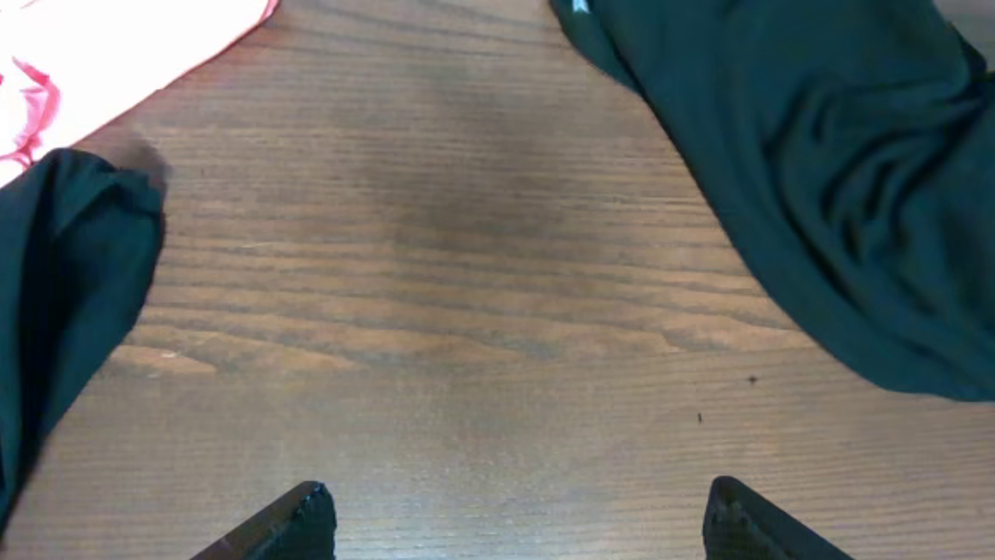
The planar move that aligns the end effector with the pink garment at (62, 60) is 25.0 cm left and 6.1 cm up.
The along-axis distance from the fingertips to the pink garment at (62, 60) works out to 26.8 cm.
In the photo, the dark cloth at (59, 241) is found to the left of the gripper.
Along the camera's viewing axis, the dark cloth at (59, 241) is 25.0 cm out.
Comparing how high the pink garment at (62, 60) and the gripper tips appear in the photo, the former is higher.
